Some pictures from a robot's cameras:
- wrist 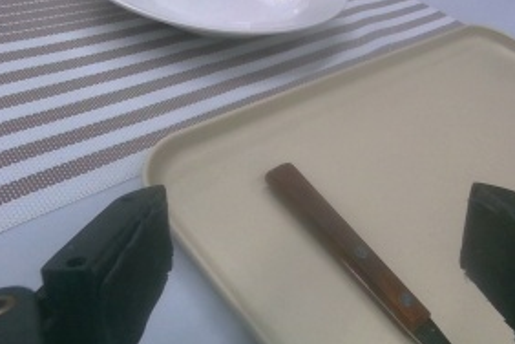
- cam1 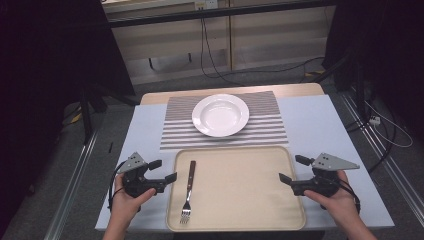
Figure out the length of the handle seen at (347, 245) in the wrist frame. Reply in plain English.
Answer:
Roughly 10.1 cm.
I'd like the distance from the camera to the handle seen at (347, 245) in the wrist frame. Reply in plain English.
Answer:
Its depth is about 18.5 cm.
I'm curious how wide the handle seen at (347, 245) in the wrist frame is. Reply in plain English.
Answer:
The handle seen at (347, 245) in the wrist frame: about 1.5 cm.
